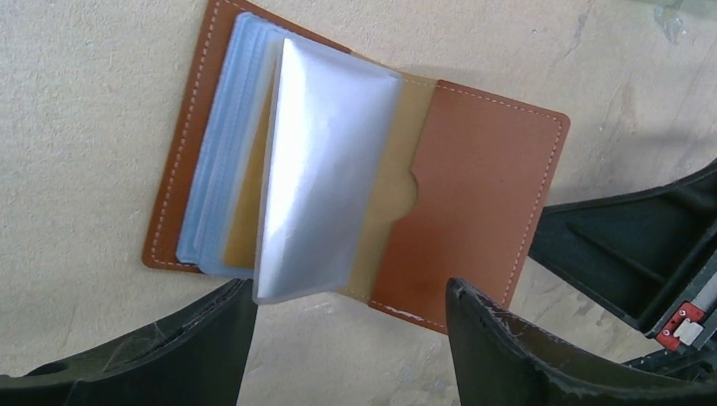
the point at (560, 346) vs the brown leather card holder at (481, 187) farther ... The brown leather card holder at (481, 187).
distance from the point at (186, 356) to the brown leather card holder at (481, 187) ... 0.13 metres.
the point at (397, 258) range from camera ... 0.19 metres.
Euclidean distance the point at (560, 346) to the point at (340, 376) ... 0.15 metres.
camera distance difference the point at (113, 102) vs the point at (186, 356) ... 0.06 metres.
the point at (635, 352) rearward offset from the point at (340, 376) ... 0.11 metres.
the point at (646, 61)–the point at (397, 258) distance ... 0.22 metres.
